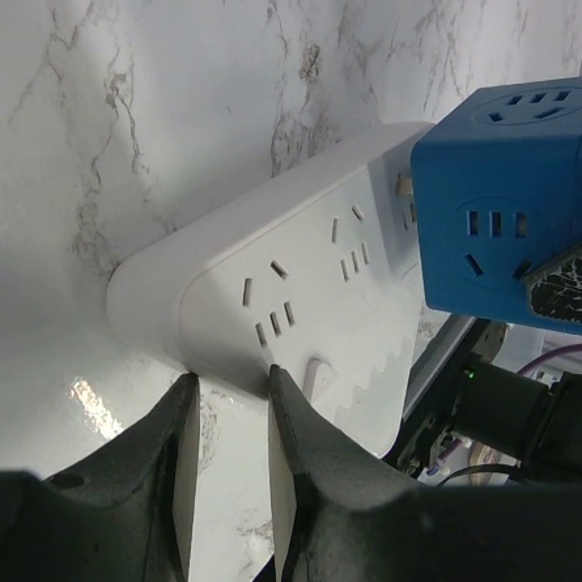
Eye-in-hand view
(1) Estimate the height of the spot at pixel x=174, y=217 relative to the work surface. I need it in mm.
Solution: Approximately 0 millimetres.
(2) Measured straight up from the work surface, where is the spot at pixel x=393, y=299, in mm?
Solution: Approximately 38 millimetres.
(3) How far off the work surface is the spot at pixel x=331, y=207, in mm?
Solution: Approximately 31 millimetres.
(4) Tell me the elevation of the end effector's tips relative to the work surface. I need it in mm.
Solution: Approximately 30 millimetres.
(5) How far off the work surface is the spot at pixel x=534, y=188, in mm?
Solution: Approximately 82 millimetres.
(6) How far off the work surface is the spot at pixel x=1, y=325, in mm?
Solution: Approximately 0 millimetres.
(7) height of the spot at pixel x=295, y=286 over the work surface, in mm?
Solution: Approximately 34 millimetres.
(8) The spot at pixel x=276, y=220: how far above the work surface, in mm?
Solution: Approximately 29 millimetres.
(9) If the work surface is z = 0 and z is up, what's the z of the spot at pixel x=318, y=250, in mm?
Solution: Approximately 33 millimetres.
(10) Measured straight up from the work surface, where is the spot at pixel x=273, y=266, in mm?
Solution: Approximately 31 millimetres.
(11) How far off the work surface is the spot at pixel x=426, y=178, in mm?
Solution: Approximately 53 millimetres.
